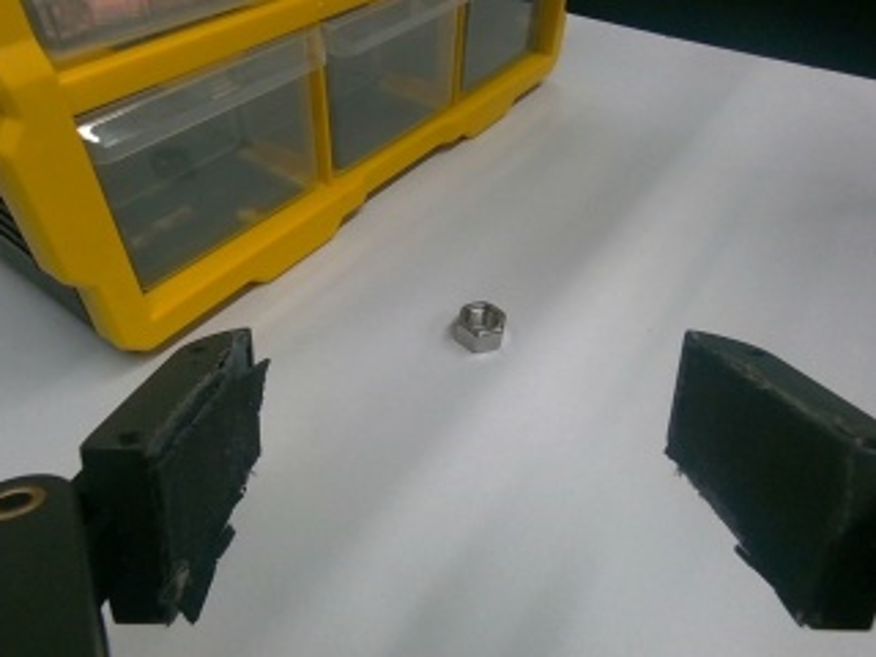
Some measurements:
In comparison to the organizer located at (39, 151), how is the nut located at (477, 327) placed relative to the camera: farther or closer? farther
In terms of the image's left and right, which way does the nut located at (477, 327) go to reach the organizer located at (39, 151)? left
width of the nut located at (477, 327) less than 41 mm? yes
